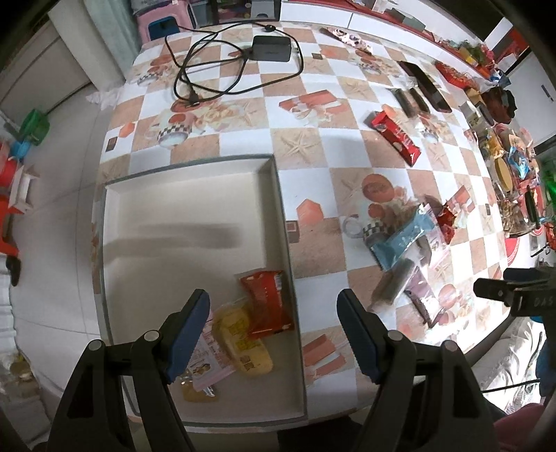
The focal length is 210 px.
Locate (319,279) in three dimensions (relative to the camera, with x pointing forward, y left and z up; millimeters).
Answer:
(235, -52, -48)

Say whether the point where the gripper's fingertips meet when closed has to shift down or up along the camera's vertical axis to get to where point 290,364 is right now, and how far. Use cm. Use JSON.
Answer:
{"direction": "down", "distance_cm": 11.0}

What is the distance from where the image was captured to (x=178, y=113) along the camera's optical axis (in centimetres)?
25.5

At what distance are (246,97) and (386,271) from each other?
0.31 meters

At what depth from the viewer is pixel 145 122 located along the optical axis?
250 mm

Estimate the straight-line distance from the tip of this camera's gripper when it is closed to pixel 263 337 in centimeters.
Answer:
9.3

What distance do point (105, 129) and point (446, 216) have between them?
0.56 m

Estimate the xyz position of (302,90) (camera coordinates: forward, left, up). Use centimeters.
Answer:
(27.5, -4.5, 22.7)

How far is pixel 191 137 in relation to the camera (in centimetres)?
24.9

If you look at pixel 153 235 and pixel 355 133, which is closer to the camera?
pixel 153 235

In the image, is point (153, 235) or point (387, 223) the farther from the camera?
point (387, 223)

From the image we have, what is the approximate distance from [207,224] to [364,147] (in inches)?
9.27

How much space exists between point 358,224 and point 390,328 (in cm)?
14.5

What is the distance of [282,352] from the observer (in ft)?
0.70

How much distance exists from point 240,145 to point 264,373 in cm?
26.9

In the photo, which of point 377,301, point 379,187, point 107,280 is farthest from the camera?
point 379,187

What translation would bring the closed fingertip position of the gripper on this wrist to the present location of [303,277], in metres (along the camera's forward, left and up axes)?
(0.103, -0.034, -0.010)

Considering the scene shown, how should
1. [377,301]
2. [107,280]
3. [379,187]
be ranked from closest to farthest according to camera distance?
[107,280] → [377,301] → [379,187]

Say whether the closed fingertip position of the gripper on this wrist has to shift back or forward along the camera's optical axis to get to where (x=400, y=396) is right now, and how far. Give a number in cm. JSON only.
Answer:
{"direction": "back", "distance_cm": 9.0}

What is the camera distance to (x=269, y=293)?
20.0cm

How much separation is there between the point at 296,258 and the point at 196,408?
229 mm

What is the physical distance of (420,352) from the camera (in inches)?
2.41

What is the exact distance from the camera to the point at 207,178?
9.43 inches

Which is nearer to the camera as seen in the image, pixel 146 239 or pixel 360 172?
pixel 146 239

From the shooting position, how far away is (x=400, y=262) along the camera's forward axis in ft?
0.80

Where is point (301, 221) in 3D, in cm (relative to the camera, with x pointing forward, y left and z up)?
(24.3, -3.2, 1.8)

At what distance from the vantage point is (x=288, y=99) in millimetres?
270
